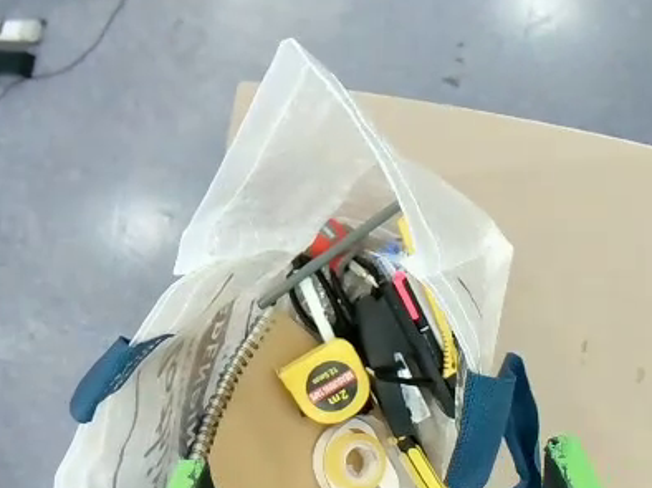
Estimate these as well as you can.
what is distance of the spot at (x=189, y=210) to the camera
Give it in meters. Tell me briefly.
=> It's about 1.47 m away.
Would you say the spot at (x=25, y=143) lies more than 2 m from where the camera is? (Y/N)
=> N.
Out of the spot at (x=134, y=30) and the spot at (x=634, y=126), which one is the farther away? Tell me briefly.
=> That would be the spot at (x=134, y=30).
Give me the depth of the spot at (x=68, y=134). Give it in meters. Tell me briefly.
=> About 1.53 m.
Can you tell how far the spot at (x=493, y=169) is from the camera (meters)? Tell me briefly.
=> I'd say 0.47 m.
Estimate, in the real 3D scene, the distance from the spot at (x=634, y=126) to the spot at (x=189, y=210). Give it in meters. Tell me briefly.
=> Roughly 1.09 m.
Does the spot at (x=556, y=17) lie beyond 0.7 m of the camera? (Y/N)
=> Y.
